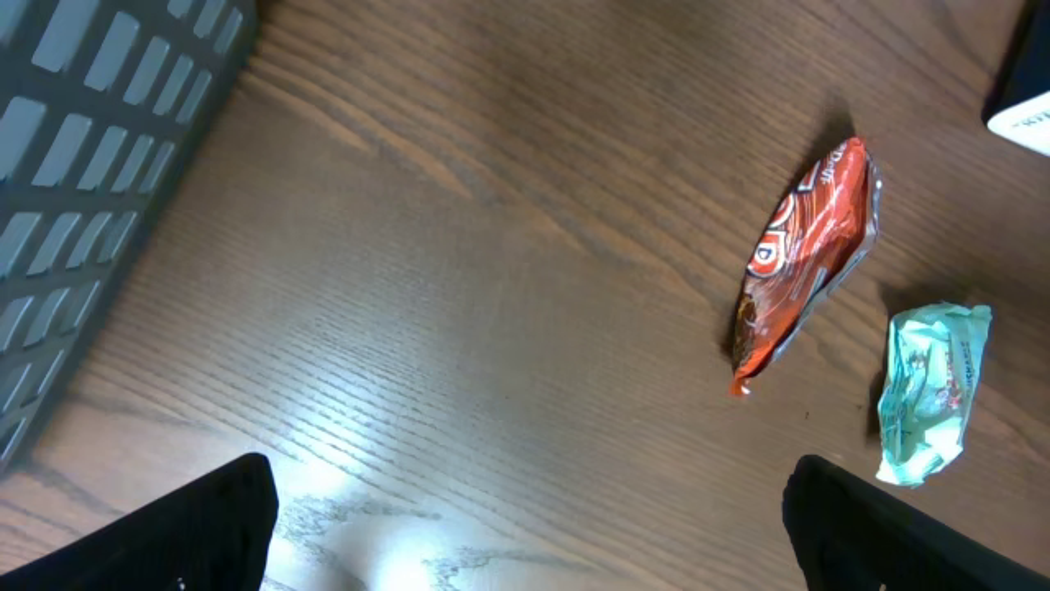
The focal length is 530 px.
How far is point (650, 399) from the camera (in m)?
0.335
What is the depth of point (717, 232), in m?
0.331
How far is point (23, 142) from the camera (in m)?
0.180
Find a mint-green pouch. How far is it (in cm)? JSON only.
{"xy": [939, 334], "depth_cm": 31.1}
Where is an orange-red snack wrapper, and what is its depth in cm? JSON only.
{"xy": [817, 238], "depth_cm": 31.4}
